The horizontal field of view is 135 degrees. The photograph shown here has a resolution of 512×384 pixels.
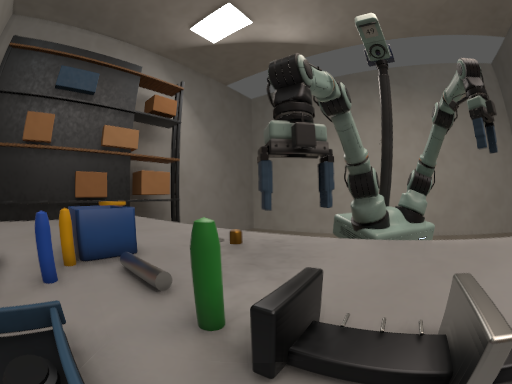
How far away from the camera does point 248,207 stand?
587.6cm

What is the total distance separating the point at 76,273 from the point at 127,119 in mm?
3137

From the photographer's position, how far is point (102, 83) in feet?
7.41

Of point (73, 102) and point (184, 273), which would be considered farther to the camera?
point (73, 102)

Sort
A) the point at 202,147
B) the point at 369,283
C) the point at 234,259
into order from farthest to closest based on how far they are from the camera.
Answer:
the point at 202,147, the point at 234,259, the point at 369,283

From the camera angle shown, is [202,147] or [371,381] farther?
[202,147]

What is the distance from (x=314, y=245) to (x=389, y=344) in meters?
0.35

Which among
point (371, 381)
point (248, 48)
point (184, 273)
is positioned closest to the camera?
point (371, 381)

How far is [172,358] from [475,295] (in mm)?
188

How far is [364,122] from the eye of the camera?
4281 millimetres

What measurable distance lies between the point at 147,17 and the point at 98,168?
8.298 ft

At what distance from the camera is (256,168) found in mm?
5988

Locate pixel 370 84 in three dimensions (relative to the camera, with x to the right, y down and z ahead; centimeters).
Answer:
(264.8, -248.6, 412.6)

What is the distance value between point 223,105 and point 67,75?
380.5 cm

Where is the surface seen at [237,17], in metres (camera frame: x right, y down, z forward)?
(-0.297, -2.799, 2.699)

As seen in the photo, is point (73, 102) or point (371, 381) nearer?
point (371, 381)

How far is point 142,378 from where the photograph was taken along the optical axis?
0.08 meters

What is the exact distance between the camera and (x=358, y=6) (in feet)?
7.34

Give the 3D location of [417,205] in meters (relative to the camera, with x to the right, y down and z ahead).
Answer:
(0.671, 0.056, 0.730)

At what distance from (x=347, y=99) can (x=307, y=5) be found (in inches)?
128.24

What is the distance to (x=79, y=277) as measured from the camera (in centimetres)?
21.2

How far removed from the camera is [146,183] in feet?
9.38

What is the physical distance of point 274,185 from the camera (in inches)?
222.59
